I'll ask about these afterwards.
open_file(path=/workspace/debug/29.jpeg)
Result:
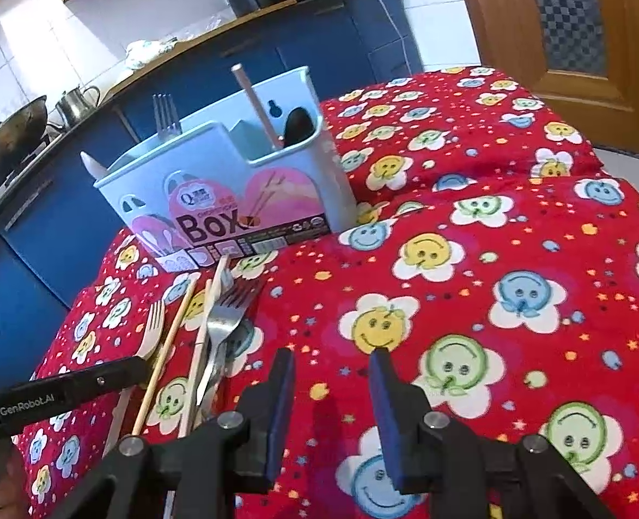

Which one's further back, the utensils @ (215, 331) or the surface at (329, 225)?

surface at (329, 225)

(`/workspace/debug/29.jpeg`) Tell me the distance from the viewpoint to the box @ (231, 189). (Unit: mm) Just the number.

215

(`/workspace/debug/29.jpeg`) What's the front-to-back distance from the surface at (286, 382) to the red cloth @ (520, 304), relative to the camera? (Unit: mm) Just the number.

31

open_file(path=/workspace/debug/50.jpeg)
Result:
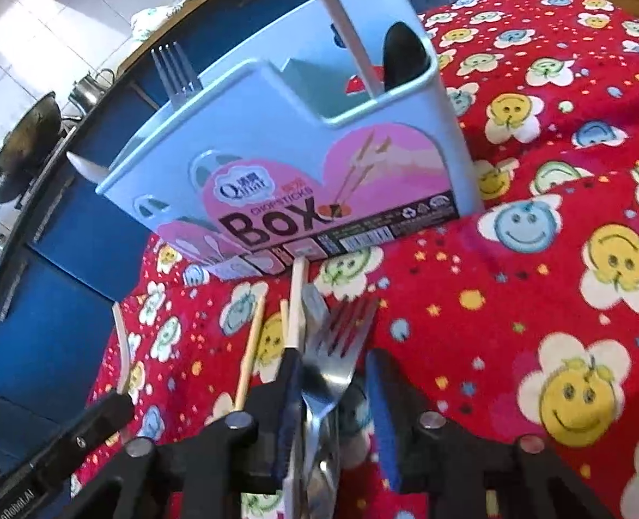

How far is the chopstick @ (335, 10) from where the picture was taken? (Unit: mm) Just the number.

67

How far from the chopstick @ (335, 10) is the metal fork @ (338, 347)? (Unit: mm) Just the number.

117

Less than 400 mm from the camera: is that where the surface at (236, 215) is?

yes

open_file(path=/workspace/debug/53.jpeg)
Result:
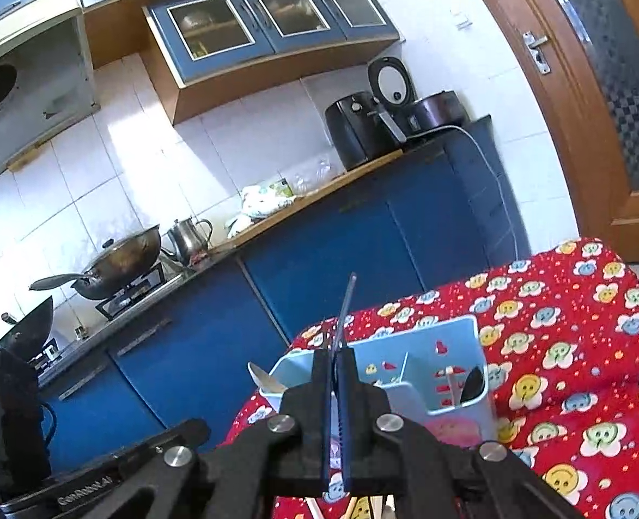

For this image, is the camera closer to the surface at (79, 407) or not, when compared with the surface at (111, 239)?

yes

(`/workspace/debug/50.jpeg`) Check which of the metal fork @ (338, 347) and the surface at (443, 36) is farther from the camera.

surface at (443, 36)

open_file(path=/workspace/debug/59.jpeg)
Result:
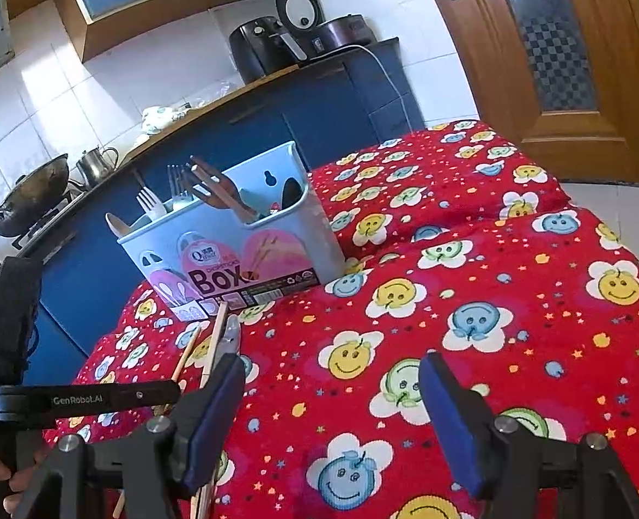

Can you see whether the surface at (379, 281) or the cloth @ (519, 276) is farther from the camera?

surface at (379, 281)

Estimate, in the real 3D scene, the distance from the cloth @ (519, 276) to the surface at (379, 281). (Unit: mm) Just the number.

96

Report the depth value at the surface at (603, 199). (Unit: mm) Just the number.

945

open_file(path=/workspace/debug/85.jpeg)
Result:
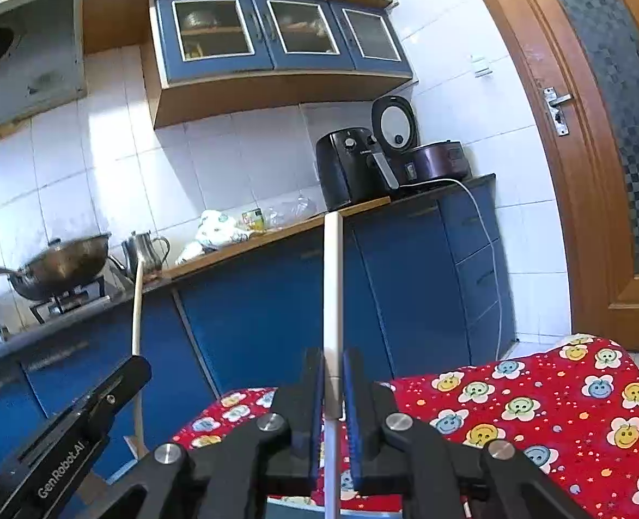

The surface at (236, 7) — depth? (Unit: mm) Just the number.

908

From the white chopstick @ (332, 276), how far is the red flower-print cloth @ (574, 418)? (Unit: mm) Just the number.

268

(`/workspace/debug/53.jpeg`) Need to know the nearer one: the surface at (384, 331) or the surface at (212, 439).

surface at (384, 331)

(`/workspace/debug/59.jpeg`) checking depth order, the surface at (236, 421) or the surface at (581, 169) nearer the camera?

surface at (236, 421)

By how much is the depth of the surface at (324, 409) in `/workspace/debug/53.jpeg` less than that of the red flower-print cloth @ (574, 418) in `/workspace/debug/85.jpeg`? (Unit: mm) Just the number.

117

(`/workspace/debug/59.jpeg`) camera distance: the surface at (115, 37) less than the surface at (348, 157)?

no

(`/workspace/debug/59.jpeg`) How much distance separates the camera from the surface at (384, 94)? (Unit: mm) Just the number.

1268

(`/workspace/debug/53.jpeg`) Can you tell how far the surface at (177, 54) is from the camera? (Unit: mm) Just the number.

878

